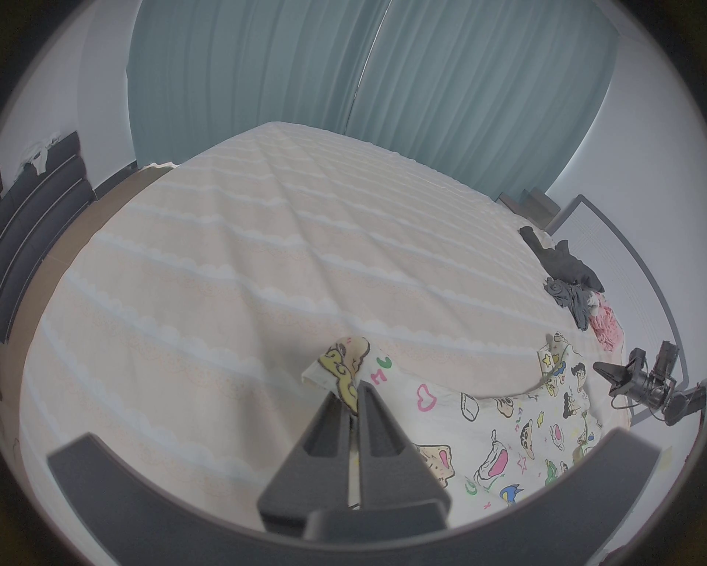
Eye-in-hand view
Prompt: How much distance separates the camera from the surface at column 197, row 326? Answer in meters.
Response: 0.14 m

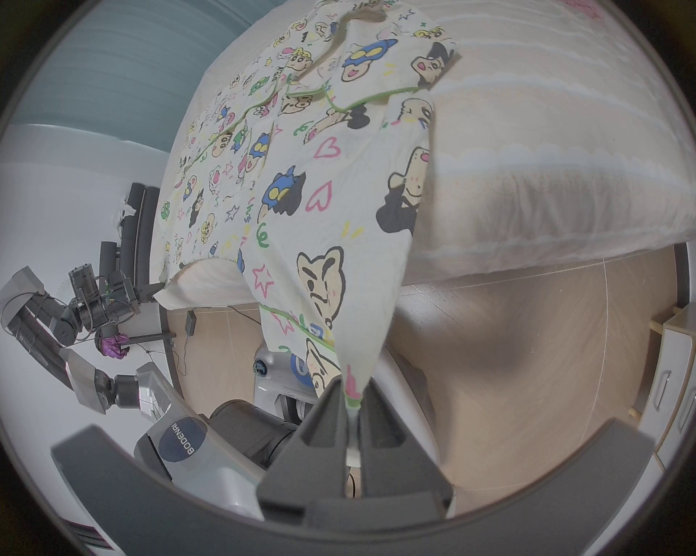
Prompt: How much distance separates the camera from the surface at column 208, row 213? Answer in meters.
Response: 0.22 m

